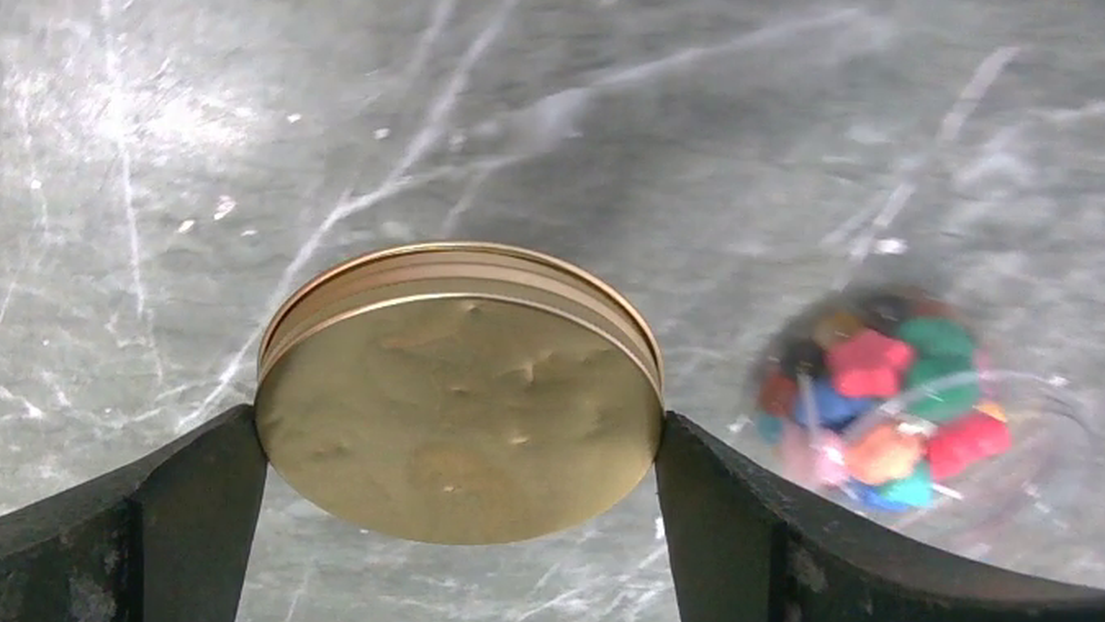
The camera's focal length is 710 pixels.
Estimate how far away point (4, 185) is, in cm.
18.7
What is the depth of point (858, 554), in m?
0.077
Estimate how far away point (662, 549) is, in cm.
31.2
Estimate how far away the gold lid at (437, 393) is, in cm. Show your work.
Real size ≈ 7.7 cm
Endpoints: (257, 393), (662, 393)
Apparent size = 662 - 257 = 405 px
Distance from the camera = focal length · real size / apparent size = 710 · 7.7 / 405 = 13.5 cm
